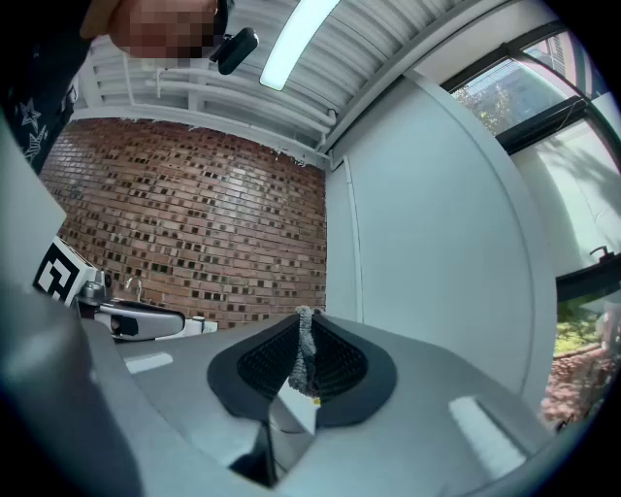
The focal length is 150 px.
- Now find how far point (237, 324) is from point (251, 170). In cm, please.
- approximately 120.5 cm
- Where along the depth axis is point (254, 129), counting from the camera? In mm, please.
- approximately 1105 mm
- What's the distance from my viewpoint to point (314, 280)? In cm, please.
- approximately 117.4 cm
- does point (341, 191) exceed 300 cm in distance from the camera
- no
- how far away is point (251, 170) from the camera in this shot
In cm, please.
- approximately 114.5 cm
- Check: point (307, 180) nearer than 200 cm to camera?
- yes
